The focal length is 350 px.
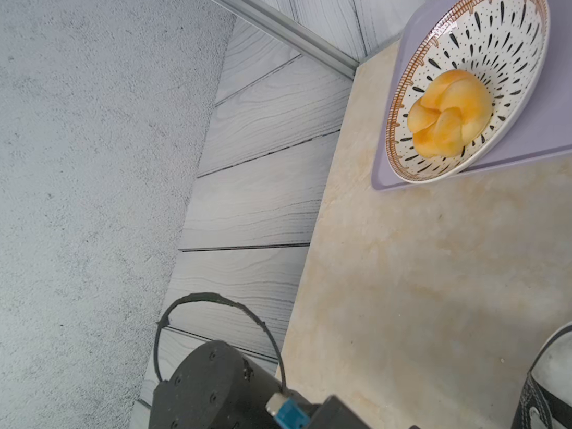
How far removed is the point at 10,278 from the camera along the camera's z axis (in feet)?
1.85

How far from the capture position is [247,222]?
67.3 centimetres

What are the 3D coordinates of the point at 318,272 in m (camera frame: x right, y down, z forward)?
(0.059, 0.094, 0.587)

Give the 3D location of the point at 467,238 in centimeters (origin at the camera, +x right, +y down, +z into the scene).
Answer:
(18.1, 2.3, 32.6)

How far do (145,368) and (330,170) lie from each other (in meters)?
0.46

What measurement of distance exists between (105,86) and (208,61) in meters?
0.17

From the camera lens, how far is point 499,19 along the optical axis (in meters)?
0.35

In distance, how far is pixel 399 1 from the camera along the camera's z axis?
0.53 m

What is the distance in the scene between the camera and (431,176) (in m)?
0.35

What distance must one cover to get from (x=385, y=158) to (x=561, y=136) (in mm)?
244

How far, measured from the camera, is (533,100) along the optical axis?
0.30 m

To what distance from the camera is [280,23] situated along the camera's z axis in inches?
26.04

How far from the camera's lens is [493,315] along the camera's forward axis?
0.28 meters

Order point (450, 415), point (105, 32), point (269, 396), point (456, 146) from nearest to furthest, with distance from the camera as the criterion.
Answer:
point (269, 396), point (450, 415), point (456, 146), point (105, 32)

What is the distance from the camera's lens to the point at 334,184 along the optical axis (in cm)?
62.7

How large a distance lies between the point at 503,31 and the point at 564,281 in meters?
0.25

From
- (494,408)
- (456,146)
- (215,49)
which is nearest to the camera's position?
(494,408)

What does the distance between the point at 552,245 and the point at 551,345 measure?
82mm

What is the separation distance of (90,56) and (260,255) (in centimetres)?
40.7

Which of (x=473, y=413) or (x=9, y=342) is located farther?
(x=9, y=342)

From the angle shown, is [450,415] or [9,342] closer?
[450,415]

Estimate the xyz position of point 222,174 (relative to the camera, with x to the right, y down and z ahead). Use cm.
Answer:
(-10.9, -6.4, 66.3)
